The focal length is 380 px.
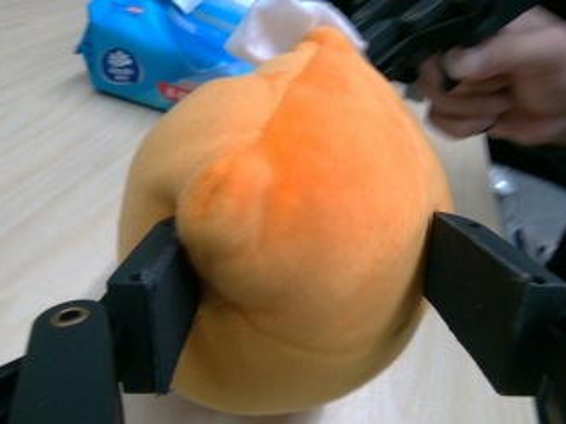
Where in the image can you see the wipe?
(283,22)

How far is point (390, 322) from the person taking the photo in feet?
0.300

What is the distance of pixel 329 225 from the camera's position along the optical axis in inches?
2.94

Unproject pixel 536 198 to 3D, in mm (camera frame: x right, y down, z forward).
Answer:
(1015, -53, 1528)

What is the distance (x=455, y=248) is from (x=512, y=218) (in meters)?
1.537

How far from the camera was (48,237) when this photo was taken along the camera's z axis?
203 mm

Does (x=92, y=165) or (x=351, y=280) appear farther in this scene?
(x=92, y=165)

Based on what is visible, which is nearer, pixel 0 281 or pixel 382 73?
pixel 382 73

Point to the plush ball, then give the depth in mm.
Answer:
(287, 228), 73 mm

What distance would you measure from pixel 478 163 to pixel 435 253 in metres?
0.319

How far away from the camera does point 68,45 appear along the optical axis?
365 mm

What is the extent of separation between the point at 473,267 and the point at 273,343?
44mm

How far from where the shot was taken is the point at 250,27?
140 mm

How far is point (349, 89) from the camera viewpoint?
93 mm

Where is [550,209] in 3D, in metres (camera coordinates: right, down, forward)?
(1.047, -0.010, 1.493)

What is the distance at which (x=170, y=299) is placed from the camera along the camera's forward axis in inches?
2.83

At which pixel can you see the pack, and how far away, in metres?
[154, 53], 0.277 metres

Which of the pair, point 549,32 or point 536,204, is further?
point 536,204

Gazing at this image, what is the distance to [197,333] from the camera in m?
0.088

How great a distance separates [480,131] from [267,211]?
0.211 meters
